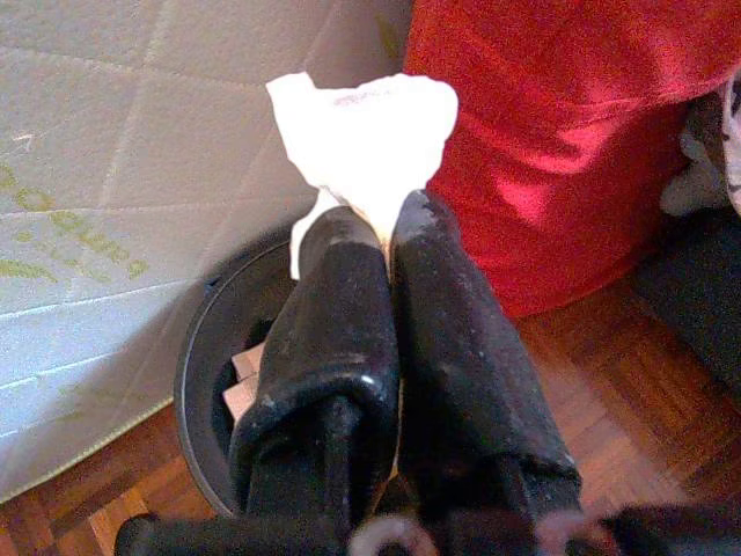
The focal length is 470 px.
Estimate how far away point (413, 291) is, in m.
0.065
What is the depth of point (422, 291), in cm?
6.4
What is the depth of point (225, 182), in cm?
33.2
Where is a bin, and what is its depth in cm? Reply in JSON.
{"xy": [214, 370], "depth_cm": 45.3}
